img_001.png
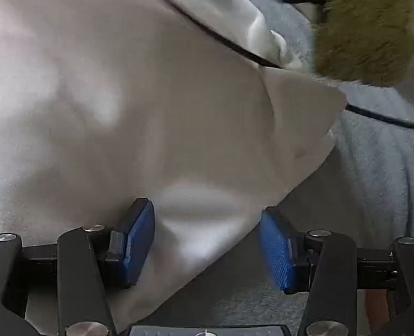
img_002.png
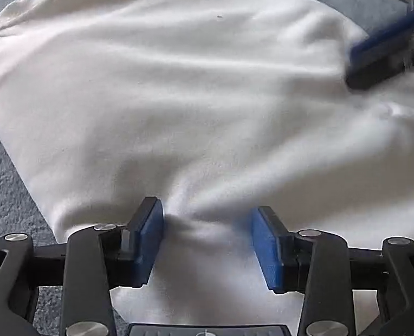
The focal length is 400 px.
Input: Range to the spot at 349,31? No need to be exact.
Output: 0.23 m
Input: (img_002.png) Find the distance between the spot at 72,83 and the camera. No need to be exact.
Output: 0.18 m
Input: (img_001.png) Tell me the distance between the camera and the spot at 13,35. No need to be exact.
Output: 0.15 m
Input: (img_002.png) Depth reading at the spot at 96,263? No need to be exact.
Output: 0.09 m
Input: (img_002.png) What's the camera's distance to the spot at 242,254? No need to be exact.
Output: 0.15 m
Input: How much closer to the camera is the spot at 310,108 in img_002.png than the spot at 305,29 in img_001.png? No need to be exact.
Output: 0.23 m
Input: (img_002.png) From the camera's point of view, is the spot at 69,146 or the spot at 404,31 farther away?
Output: the spot at 404,31
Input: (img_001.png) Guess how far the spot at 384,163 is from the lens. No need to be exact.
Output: 0.31 m
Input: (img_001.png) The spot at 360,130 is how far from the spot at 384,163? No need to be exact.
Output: 0.04 m
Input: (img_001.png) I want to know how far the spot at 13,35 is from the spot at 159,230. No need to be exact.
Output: 0.10 m
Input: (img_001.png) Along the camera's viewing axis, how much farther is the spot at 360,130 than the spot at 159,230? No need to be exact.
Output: 0.18 m
